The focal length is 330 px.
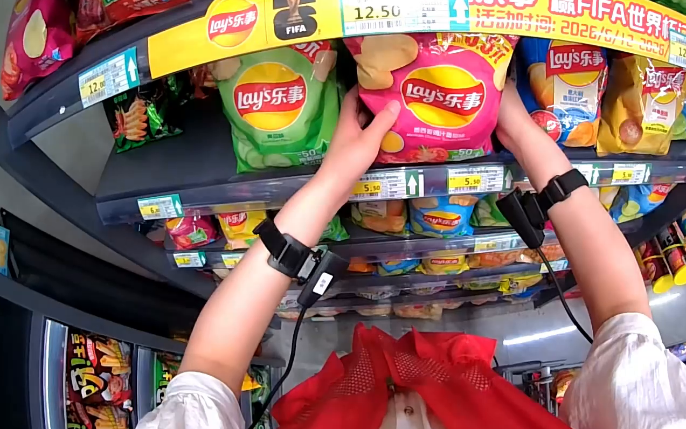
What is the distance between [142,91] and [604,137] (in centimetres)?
72.5

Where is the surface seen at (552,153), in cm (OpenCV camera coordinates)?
(22.6, -6.7, 30.5)

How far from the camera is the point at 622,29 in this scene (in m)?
0.177

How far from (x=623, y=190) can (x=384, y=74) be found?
638 mm

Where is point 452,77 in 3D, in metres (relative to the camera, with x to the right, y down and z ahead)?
(0.092, -0.121, 0.261)

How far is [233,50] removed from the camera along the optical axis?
0.231 metres

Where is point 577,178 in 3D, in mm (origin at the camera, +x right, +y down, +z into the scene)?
(251, -40, 293)

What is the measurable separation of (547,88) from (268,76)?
0.318 metres

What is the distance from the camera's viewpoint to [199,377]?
0.255m

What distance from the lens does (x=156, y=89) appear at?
1.543ft

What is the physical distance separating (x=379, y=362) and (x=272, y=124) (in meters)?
0.322

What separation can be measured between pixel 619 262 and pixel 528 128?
177mm

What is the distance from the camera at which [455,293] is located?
108.0cm

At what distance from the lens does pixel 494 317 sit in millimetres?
1337

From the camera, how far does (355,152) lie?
31.8 cm

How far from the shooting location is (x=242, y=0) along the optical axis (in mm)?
213

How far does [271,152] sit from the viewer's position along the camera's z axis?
0.380 meters

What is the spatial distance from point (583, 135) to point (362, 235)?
0.433 meters
